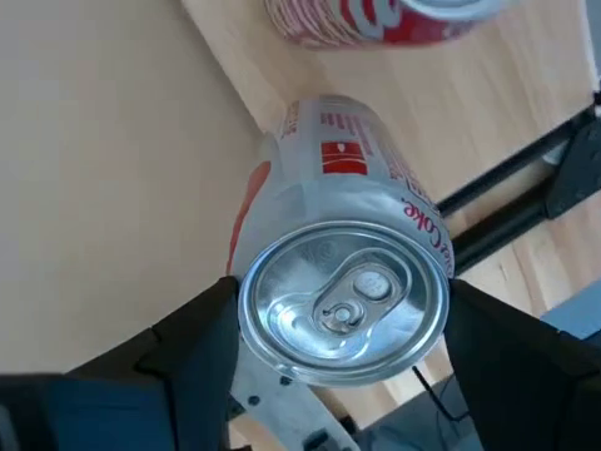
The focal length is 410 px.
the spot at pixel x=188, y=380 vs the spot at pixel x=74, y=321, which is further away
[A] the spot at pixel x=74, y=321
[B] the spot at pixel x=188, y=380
[A] the spot at pixel x=74, y=321

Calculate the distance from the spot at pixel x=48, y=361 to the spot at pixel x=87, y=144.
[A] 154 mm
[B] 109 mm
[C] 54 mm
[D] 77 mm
[A] 154 mm

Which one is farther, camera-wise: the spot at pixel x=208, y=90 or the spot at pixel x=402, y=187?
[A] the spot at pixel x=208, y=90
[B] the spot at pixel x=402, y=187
[A] the spot at pixel x=208, y=90

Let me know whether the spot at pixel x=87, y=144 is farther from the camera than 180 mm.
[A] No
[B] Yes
[B] Yes

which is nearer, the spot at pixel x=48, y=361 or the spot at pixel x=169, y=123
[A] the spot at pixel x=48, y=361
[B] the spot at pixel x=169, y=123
[B] the spot at pixel x=169, y=123

